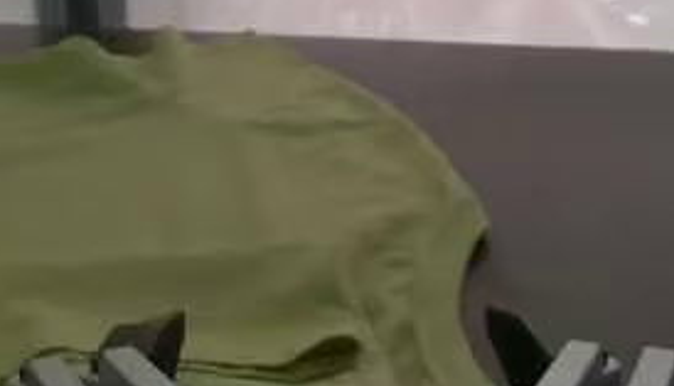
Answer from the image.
Operator: Which of pixel [45, 79] and pixel [291, 193] is the camera farther from?
Robot: pixel [45, 79]
Operator: In this picture, how far from the camera is pixel [594, 205]?
Robot: about 16.7 inches
Operator: Checking: how far is pixel [43, 77] from my camera right now?
Robot: about 20.8 inches
